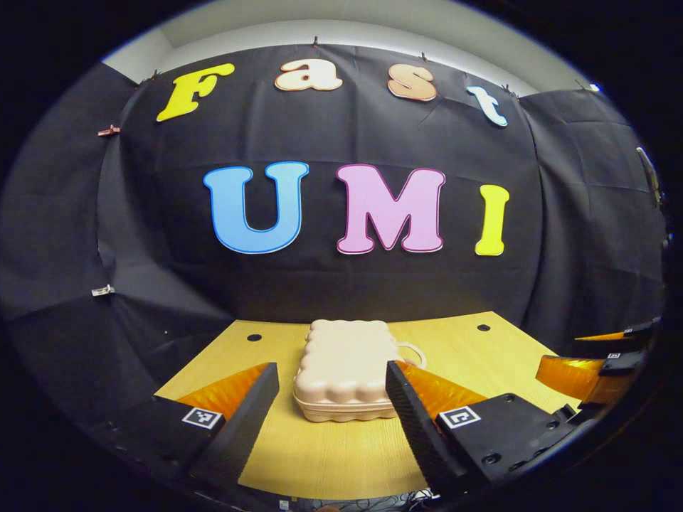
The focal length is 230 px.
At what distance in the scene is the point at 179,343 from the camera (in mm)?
667

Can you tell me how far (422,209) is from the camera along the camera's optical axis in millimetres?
672

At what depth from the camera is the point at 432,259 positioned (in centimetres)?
73.5

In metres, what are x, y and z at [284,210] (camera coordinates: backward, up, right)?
(-0.640, 0.151, -0.164)

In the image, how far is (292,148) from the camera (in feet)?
2.00

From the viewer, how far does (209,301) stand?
0.77 m

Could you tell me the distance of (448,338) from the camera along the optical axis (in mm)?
714

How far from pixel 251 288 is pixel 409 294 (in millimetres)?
560

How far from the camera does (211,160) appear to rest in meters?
0.58

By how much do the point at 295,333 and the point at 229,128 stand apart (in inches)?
33.14

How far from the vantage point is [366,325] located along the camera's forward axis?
1.875 ft

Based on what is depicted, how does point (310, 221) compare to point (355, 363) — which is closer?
point (355, 363)

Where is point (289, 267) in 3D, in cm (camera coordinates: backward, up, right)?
(-71.5, -4.3, -16.7)

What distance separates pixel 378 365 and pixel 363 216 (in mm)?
465

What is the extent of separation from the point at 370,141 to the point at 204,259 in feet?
2.30

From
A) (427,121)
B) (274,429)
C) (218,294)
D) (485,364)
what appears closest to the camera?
(274,429)

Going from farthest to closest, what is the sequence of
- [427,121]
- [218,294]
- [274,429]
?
1. [218,294]
2. [427,121]
3. [274,429]

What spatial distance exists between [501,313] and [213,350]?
3.866ft

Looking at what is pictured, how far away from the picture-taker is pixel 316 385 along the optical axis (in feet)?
1.11

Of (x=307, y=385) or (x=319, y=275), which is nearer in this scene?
(x=307, y=385)

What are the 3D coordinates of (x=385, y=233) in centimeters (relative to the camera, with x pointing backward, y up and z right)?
(-68.8, 7.8, 13.5)

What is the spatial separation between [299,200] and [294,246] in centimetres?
15.8
